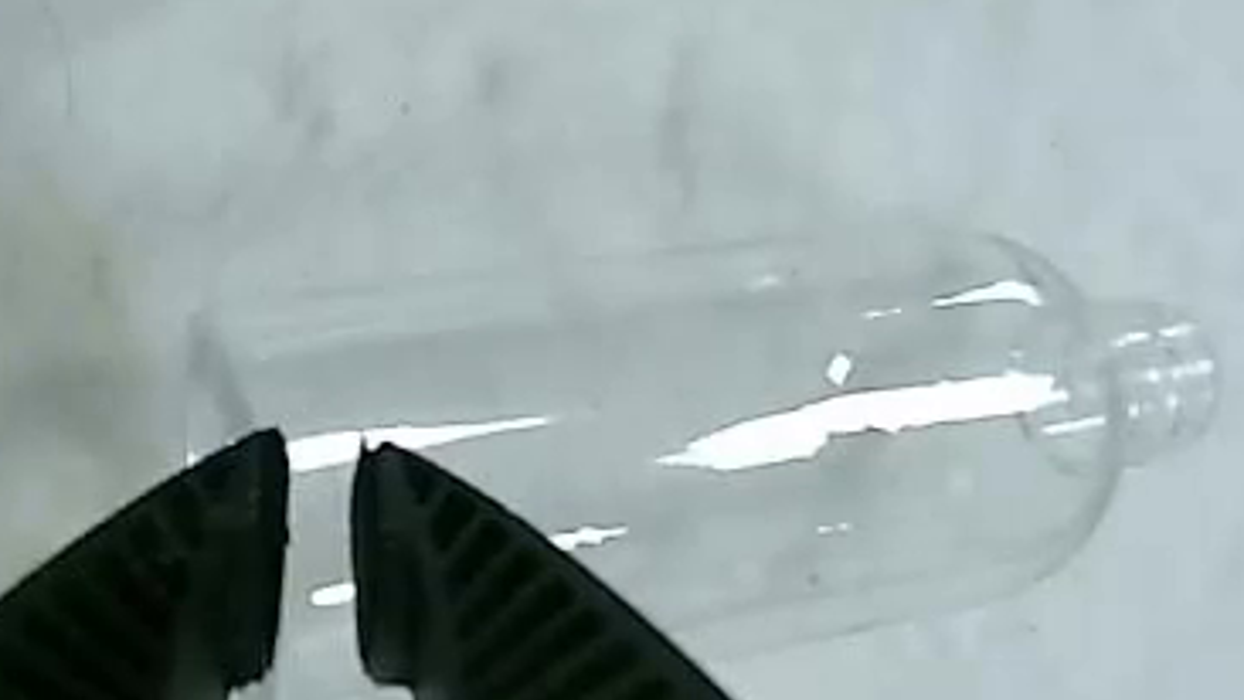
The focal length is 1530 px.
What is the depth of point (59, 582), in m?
0.117
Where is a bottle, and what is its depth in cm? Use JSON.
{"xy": [803, 436], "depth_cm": 20.9}
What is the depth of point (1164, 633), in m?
0.235
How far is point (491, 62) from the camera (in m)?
0.205
